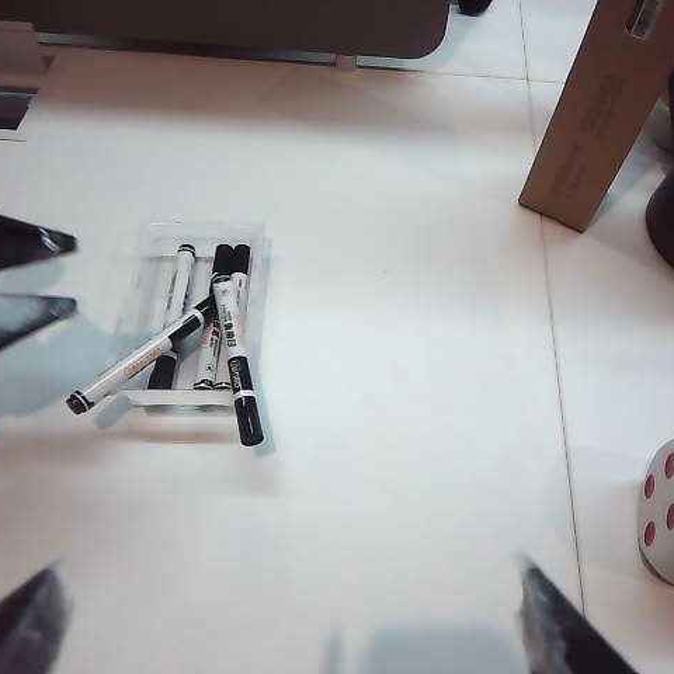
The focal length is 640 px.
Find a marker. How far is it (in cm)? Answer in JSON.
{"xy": [83, 399], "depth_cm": 42.5}
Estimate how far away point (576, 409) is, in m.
0.489
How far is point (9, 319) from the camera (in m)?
0.392
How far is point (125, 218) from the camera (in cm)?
58.2
